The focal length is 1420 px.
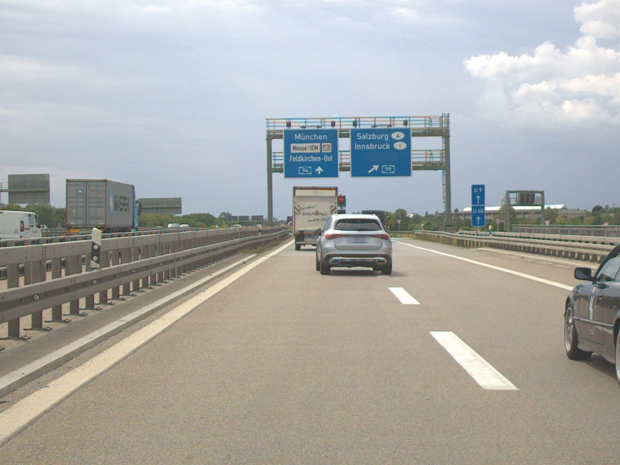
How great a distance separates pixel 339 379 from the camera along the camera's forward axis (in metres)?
12.9

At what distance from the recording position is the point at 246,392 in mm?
11983

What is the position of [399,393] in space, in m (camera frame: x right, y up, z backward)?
(0.75, -1.35, -11.92)

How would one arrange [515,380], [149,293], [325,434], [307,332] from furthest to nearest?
1. [149,293]
2. [307,332]
3. [515,380]
4. [325,434]

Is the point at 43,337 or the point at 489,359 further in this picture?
the point at 43,337

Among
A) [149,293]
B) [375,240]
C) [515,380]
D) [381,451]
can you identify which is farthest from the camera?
[375,240]

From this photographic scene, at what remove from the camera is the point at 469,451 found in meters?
9.07

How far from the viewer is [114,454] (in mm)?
9005

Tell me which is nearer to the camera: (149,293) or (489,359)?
(489,359)

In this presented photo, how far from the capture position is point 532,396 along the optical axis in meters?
11.6

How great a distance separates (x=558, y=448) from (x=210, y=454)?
87.4 inches

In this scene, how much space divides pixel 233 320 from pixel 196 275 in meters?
12.6

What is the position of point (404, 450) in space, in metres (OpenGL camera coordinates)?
(0.61, -1.40, -9.17)

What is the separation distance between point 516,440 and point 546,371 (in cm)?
433

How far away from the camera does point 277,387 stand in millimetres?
12293

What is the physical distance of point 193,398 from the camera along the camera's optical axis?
11.6 m

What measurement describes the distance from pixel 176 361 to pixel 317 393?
2928 mm

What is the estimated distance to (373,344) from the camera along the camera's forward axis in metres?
16.4

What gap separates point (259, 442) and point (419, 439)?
1.07 metres

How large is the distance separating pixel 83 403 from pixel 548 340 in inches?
293

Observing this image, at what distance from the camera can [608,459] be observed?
8768 millimetres

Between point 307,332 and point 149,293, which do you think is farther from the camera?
point 149,293

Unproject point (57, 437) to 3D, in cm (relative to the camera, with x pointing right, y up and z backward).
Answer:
(-170, -137, -957)
